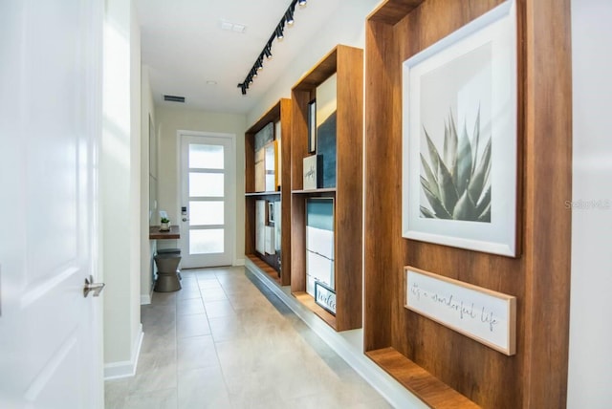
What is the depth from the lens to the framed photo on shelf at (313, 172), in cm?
253.2
